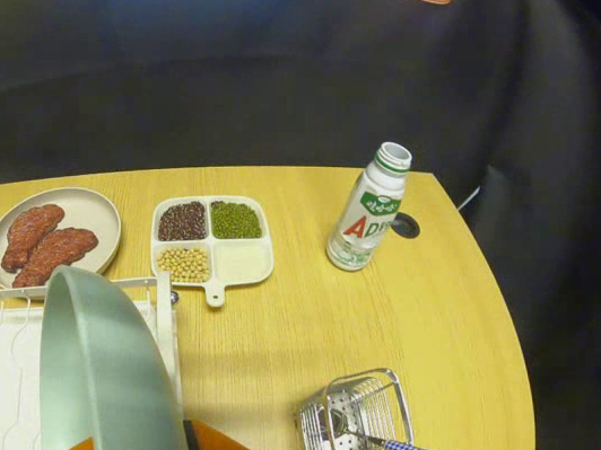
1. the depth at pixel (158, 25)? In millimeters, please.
470 millimeters.
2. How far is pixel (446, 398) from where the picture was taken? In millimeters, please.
395 millimeters.
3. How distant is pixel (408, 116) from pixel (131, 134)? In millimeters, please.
558 millimeters.
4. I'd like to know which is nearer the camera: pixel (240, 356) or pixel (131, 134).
Pixel (240, 356).
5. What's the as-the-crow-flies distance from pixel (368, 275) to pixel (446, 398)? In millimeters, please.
217 millimeters.
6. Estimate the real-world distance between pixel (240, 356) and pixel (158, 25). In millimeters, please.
552 millimeters.
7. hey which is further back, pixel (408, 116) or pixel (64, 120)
Pixel (408, 116).
